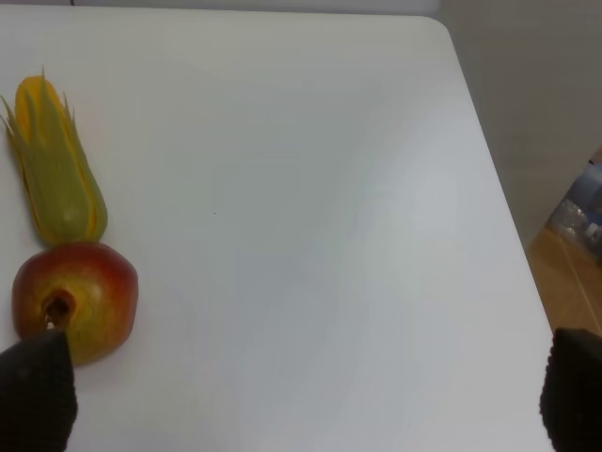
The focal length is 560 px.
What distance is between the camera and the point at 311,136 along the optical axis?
526 mm

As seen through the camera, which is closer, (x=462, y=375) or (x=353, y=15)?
(x=462, y=375)

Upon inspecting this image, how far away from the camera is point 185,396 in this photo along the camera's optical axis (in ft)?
1.224

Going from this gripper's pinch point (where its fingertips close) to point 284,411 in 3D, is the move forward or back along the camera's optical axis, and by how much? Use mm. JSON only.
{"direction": "forward", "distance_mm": 250}

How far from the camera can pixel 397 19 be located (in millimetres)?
639

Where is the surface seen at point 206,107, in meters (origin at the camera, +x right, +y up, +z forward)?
(-0.089, 0.117, 0.546)

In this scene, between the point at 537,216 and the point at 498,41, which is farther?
the point at 537,216

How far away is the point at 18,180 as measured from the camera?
0.465 m

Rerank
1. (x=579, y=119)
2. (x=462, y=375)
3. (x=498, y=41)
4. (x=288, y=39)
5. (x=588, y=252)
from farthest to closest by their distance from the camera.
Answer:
(x=588, y=252), (x=579, y=119), (x=498, y=41), (x=288, y=39), (x=462, y=375)

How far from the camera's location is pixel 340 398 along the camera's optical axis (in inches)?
14.78

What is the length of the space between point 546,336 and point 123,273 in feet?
0.965

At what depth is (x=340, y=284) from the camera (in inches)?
16.89

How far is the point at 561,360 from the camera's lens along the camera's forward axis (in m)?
0.116

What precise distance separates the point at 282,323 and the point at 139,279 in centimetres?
11.3

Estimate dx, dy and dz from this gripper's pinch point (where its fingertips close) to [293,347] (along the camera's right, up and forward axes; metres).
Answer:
(-0.009, -0.052, 0.277)

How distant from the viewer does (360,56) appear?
59.8cm

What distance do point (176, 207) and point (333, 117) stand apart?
176 mm

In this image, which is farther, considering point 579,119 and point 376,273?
point 579,119

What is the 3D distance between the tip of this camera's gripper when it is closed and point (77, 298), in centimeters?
25.1

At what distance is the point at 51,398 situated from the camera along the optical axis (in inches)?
4.23

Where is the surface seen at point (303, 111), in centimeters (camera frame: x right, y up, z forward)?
(0.4, 11.3, 54.6)

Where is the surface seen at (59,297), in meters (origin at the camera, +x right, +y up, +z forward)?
(-0.139, -0.039, 0.331)

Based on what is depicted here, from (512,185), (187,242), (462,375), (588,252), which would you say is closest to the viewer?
(462,375)

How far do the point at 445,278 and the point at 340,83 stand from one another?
240mm

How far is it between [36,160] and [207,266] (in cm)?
15.0

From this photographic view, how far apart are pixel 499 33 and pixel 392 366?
1.640 ft

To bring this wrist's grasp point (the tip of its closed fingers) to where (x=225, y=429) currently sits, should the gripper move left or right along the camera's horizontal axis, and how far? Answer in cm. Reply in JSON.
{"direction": "left", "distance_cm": 5.1}
